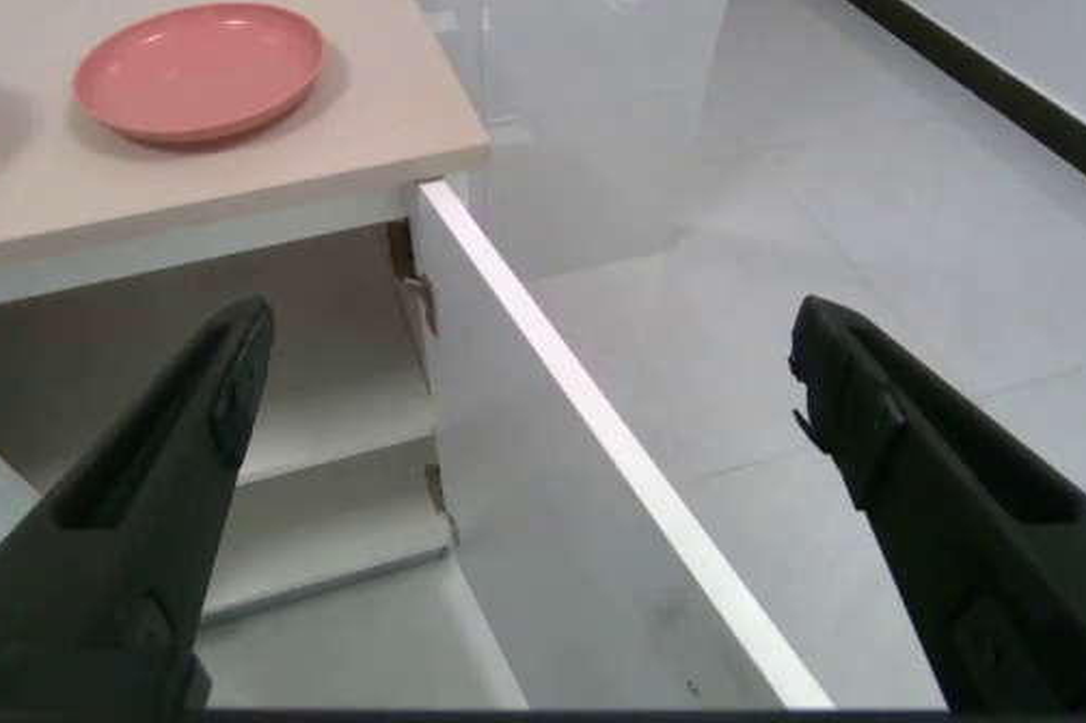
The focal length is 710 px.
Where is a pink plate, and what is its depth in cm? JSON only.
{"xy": [204, 72], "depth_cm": 51.1}
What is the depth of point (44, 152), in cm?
45.0
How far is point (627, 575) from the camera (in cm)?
37.1
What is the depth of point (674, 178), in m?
1.368
